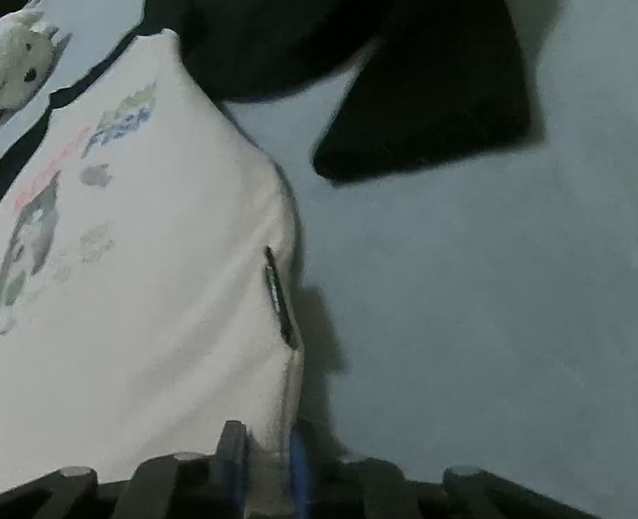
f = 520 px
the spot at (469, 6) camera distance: 18.1 cm
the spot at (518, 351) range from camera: 13.7 cm
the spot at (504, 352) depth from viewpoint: 13.9 cm
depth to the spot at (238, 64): 28.6 cm
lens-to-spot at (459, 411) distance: 13.8 cm
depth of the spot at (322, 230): 19.9 cm
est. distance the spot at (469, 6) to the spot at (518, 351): 13.1 cm
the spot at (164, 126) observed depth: 29.9 cm
